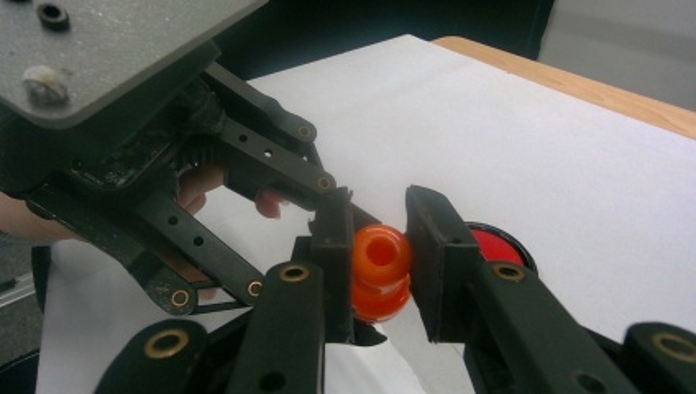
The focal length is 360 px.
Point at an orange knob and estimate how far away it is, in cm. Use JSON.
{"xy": [380, 247], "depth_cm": 9.6}
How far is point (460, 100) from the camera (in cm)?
39.3
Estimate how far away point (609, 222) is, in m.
0.246
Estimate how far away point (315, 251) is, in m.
0.076
